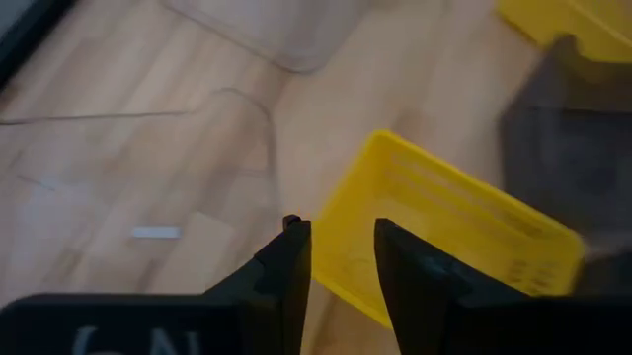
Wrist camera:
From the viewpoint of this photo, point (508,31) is 34 cm away.
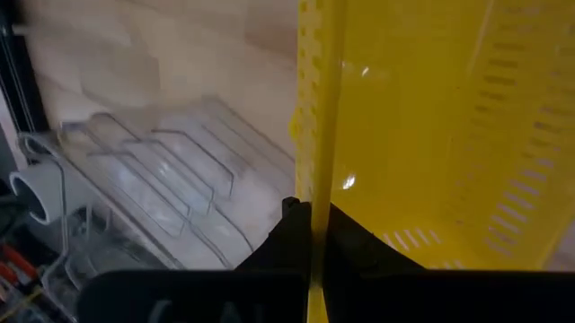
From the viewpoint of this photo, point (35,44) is 45 cm away.
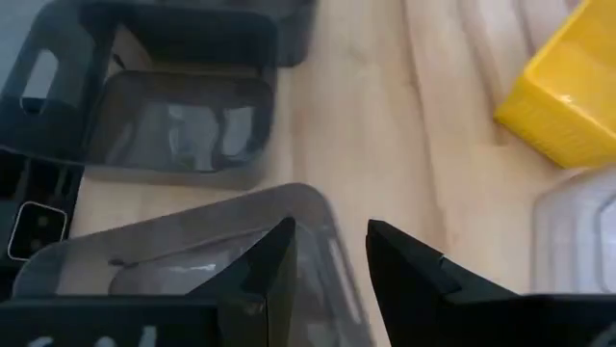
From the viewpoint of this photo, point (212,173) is 27 cm away.
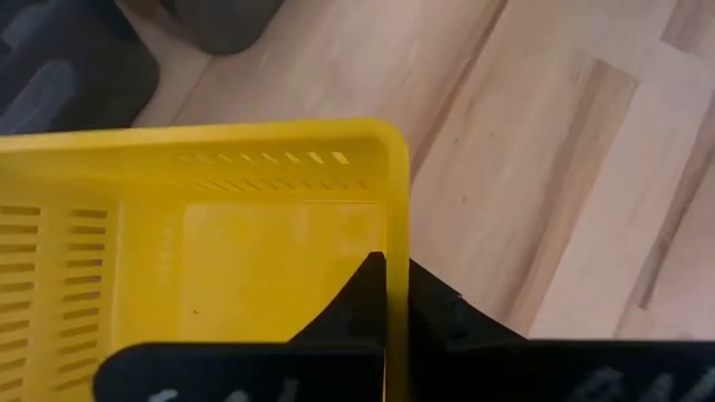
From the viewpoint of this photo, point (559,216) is 20 cm away.
